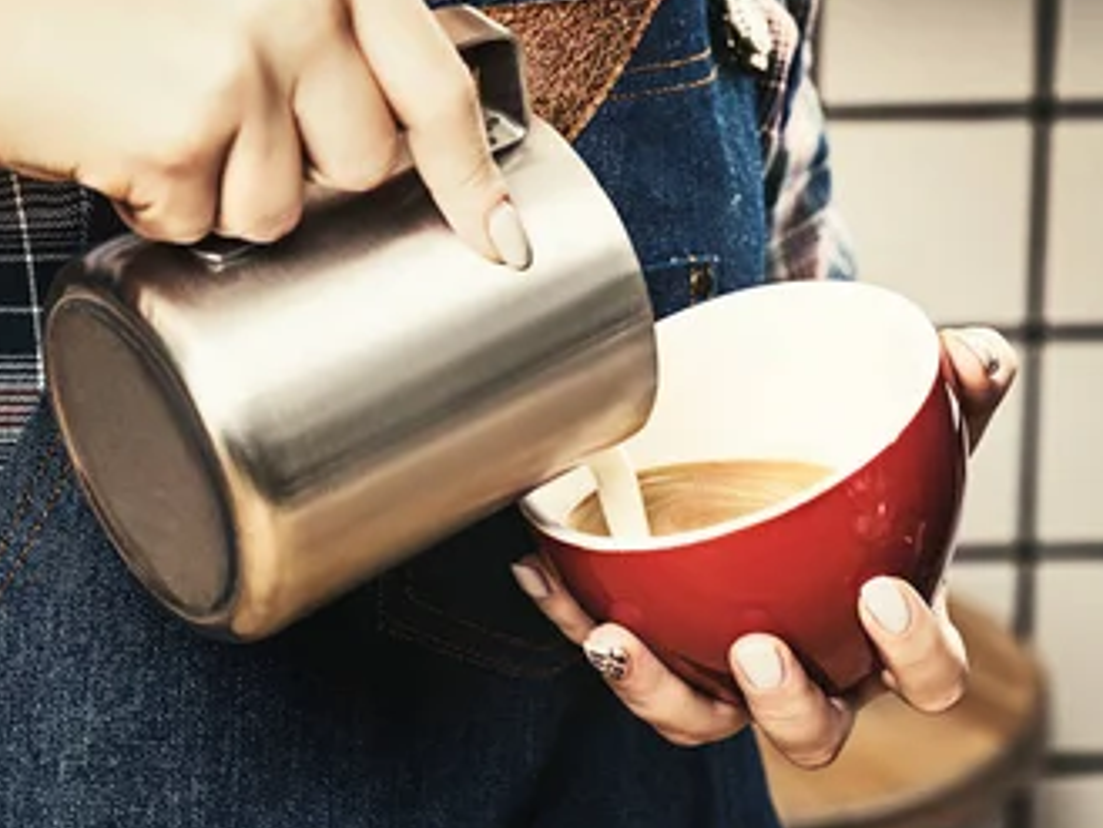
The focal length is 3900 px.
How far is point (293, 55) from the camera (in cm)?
62.8
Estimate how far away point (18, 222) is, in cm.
73.8
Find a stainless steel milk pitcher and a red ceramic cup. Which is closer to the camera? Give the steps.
Stainless steel milk pitcher: at (350, 377), depth ≈ 66.4 cm
Red ceramic cup: at (809, 538), depth ≈ 73.6 cm
Depths: 66.4 < 73.6
Closer: stainless steel milk pitcher
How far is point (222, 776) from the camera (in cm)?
75.8
